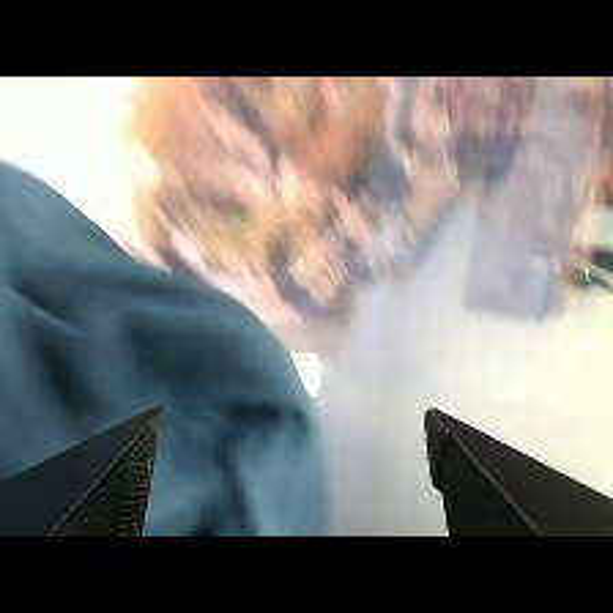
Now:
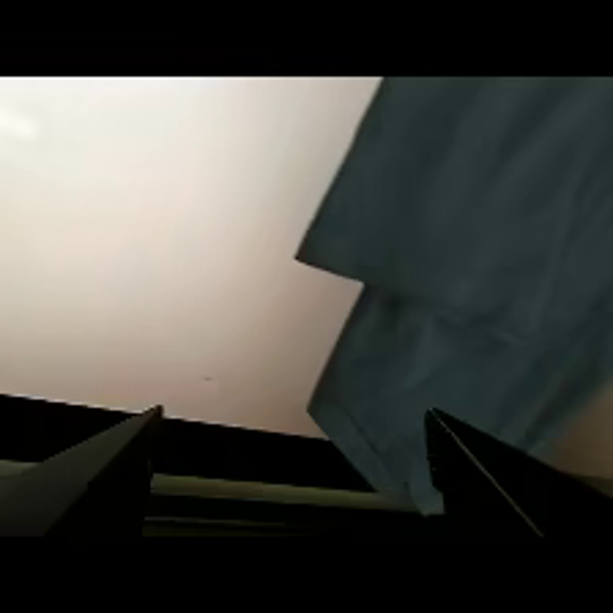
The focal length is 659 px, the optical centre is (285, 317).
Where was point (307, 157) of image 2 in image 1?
out of view
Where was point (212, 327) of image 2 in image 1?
out of view
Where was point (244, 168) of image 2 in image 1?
out of view
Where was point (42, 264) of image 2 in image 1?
out of view
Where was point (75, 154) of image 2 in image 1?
out of view
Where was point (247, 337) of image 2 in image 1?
out of view
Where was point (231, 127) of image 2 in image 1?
out of view
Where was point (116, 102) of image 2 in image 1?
out of view
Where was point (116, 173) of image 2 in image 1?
out of view
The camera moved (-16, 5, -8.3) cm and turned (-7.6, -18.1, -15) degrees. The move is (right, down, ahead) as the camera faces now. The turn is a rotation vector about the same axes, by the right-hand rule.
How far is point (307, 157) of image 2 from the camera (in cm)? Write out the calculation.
Same point in image 1: out of view, so can't triangulate
Depth ≈ 30.0 cm
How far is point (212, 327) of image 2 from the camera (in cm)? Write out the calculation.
Same point in image 1: out of view, so can't triangulate
Depth ≈ 32.0 cm
